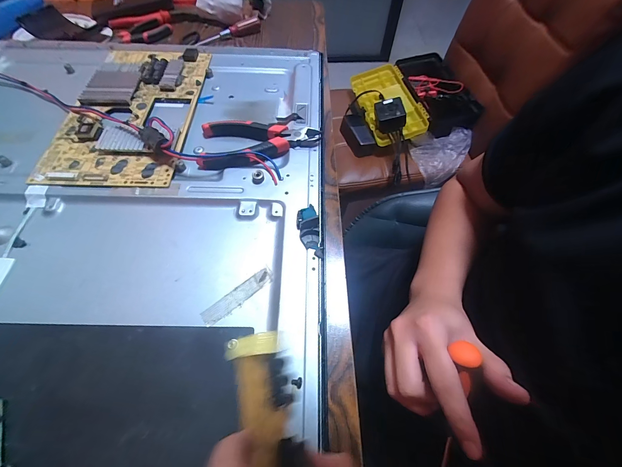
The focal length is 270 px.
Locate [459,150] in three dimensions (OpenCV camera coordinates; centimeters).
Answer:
(39.5, -22.2, 72.2)

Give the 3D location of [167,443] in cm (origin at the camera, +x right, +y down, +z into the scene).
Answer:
(-11.3, 16.6, 21.4)

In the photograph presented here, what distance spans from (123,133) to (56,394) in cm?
28.9

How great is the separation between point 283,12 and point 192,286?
65.7cm

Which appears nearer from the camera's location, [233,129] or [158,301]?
[158,301]

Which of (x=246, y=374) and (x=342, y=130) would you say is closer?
(x=246, y=374)

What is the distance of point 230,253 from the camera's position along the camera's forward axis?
29.4cm

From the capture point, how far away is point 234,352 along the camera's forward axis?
216mm

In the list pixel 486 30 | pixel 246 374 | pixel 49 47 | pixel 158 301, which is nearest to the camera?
pixel 246 374

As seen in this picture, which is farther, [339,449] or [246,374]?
[339,449]

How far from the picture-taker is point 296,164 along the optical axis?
1.124 ft

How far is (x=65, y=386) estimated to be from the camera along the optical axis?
23.1 centimetres

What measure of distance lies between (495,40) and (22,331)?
0.939m

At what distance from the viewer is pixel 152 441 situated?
0.215m

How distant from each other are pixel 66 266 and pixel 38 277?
2.6cm

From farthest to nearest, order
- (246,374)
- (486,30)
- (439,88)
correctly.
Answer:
(439,88) → (486,30) → (246,374)

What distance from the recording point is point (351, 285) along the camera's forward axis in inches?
19.28

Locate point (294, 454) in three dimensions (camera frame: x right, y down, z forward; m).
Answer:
(-0.010, 0.136, 0.167)

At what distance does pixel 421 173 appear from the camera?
28.89 inches

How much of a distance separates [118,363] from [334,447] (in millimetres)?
203

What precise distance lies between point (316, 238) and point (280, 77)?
28.7 cm

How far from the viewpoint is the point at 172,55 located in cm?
44.0

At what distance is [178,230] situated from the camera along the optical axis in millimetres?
304
